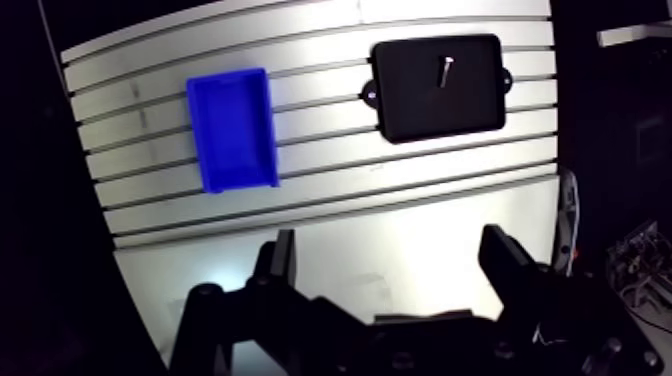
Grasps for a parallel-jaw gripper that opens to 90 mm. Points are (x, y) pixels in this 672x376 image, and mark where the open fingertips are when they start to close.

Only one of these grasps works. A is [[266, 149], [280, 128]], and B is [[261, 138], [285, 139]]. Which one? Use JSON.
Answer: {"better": "B", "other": "off_balance"}

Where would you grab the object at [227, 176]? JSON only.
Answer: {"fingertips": [[181, 122], [223, 124]]}

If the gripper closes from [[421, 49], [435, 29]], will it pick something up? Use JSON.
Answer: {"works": false, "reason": "off_balance"}

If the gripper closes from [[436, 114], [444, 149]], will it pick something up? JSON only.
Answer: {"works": true}

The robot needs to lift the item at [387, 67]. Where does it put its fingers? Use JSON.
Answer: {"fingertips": [[445, 122], [447, 144]]}

